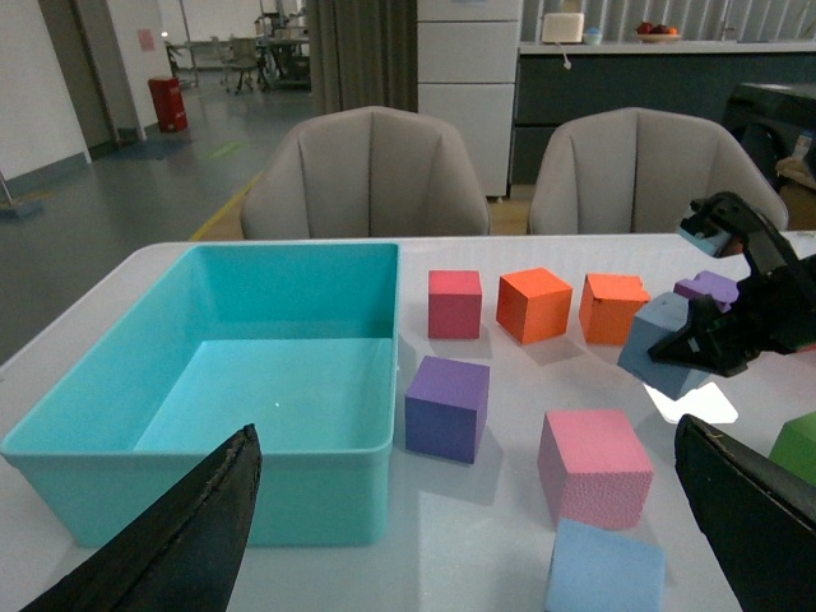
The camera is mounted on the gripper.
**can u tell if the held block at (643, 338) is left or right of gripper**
right

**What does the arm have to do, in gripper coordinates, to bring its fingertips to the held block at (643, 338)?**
right: 18.7 cm, then down: 15.9 cm, then forward: 27.6 cm

